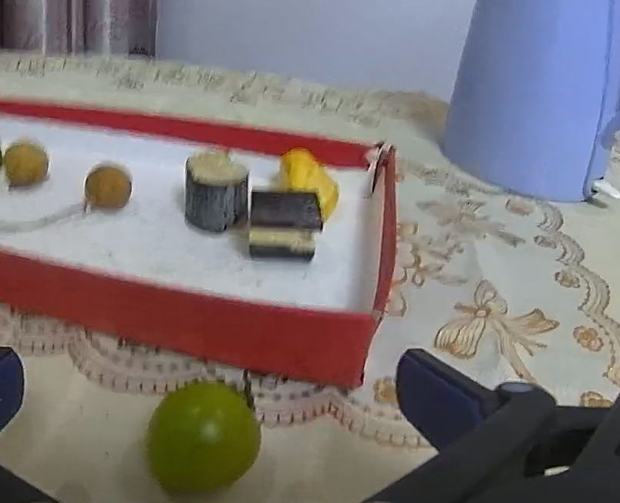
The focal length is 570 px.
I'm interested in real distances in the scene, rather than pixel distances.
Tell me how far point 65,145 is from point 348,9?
0.95m

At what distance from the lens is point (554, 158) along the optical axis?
1.419 ft

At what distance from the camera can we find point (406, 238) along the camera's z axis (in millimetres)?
344

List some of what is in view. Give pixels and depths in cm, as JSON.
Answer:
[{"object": "desk", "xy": [614, 342], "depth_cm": 27.5}, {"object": "round green fruit", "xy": [203, 438], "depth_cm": 15.9}]

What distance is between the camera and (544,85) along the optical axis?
414mm

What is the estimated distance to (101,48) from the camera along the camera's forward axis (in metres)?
1.16

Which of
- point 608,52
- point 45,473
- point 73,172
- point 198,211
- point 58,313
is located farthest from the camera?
point 608,52

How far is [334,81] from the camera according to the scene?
1260 mm

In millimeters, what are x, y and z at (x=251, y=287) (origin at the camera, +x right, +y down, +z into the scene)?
(-28, 17, 274)

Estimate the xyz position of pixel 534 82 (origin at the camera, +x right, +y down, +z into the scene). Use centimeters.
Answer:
(18.1, -12.8, 41.6)

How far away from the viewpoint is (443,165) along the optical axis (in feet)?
1.56

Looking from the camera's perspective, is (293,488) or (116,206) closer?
(293,488)

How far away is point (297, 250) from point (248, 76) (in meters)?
0.41

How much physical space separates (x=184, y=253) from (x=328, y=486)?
0.499 ft

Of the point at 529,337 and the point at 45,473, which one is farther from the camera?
the point at 529,337

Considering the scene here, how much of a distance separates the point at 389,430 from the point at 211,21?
4.253 feet

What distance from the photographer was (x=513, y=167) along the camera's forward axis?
0.44 metres

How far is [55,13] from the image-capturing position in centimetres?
95.9
